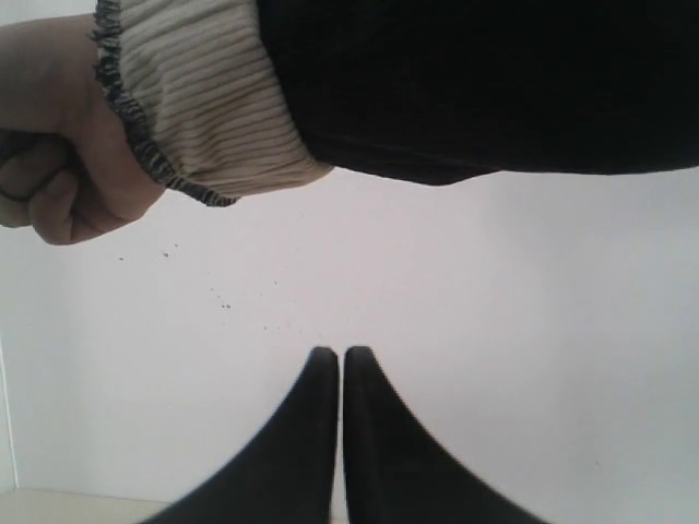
How far is the point at x=260, y=250 from where the picture was taken?
a: 20.3 in
b: 30.2 in

b

the point at x=193, y=390 further from lens than the point at x=445, y=233
a: No
b: Yes

b

Compute the depth of the point at x=374, y=200 in camera coordinates.
a: 9.8 in
b: 16.6 in
c: 46.8 in
d: 27.8 in

d

Please report the distance between the lens and the point at x=327, y=454.
a: 5.8 in
b: 3.0 in

b

From the camera, how far is the point at x=31, y=352?
a: 24.6 in
b: 37.6 in
c: 57.3 in

b

In this picture, how far from the camera is the point at x=89, y=289?
a: 34.9 in
b: 53.2 in

a

